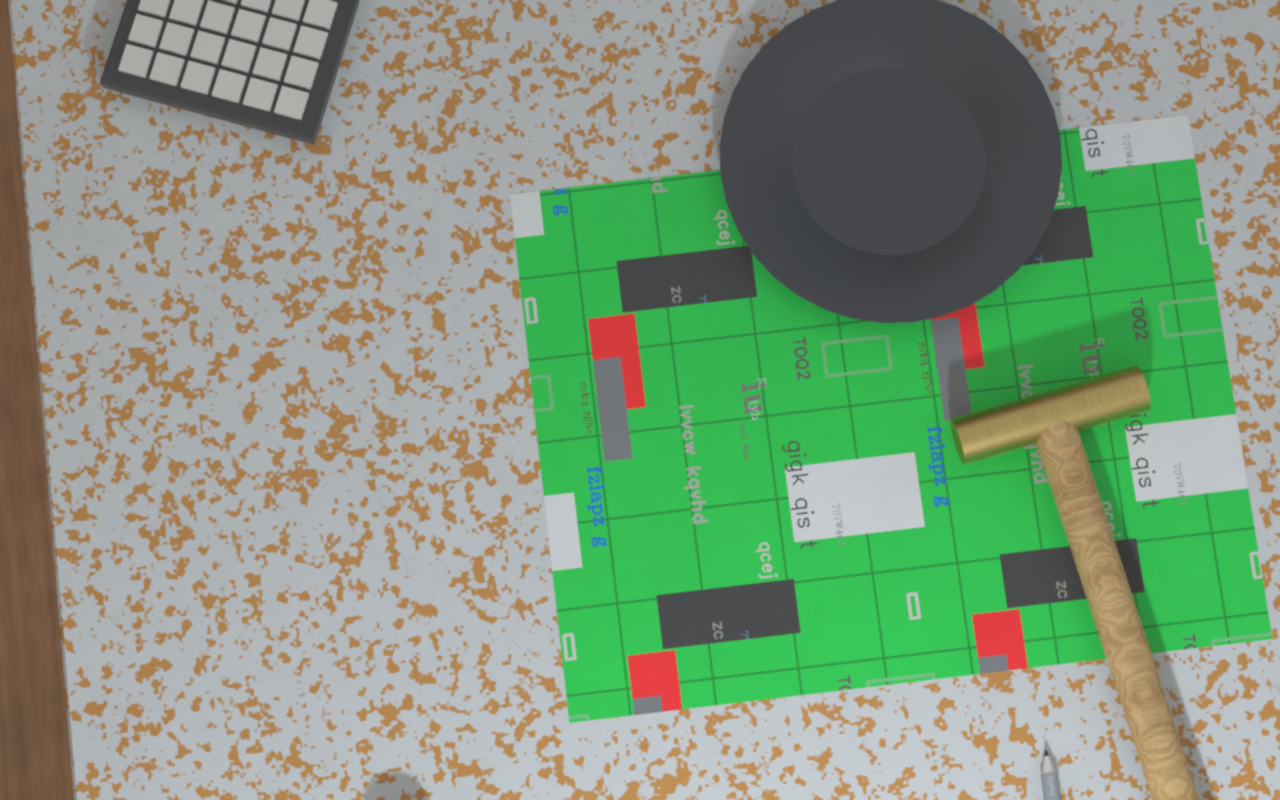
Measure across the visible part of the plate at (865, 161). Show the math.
Actual size ≈ 19.7 cm
Edges: (720, 161), (1061, 161)
Apparent size = 1061 - 720 = 341 px
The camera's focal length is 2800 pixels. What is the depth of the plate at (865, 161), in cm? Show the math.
Distance = focal length * actual size / apparent size = 2800 * 19.7 / 341 = 161.8 cm
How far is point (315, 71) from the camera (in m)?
1.627
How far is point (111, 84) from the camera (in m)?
1.631
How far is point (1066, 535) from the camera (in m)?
1.574
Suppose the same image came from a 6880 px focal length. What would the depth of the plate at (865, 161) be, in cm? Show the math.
Distance = focal length * actual size / apparent size = 6880 * 19.7 / 341 = 397.5 cm
